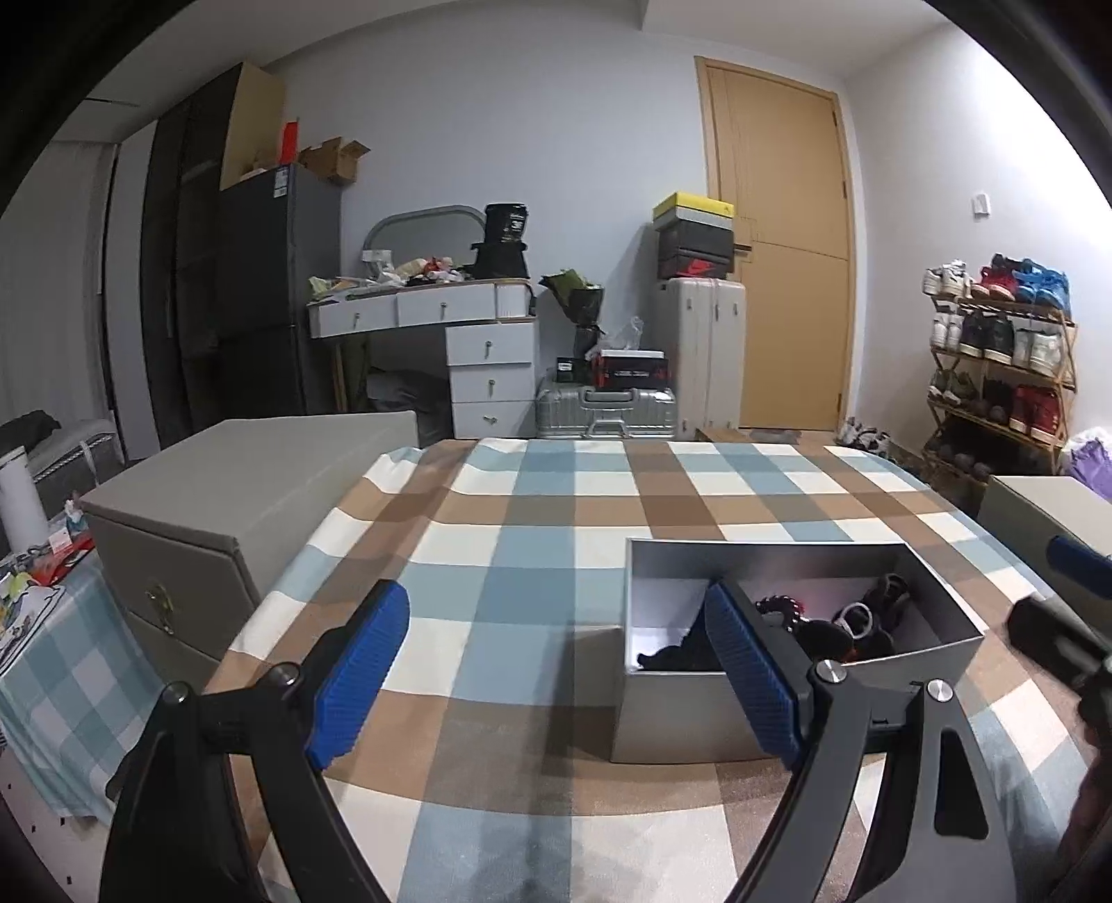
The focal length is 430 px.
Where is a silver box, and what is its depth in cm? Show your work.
Location: (569, 412)
Edge pixels: (536, 409), (676, 411)
Span in the image = sqrt((676 - 536)**2 + (411 - 409)**2) = 140 px
Physical span ~ 47.3 cm
Depth = focal length * physical span / span in the image = 430 * 47.3 / 140 = 145.3 cm
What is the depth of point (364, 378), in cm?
186.6
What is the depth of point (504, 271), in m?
1.53
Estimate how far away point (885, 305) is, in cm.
164.8
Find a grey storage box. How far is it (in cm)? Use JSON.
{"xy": [194, 531], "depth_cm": 25.5}
